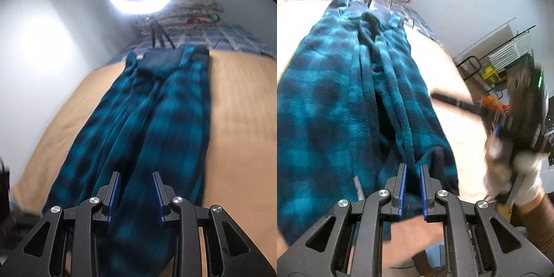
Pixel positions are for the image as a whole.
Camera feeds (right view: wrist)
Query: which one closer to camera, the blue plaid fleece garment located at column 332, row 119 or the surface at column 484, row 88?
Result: That's the blue plaid fleece garment located at column 332, row 119.
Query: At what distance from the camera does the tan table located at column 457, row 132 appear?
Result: The camera is 39.7 centimetres from the tan table located at column 457, row 132.
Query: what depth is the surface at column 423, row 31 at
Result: It's 67.3 centimetres away.
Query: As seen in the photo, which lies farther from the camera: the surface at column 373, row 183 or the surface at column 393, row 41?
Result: The more distant is the surface at column 393, row 41.
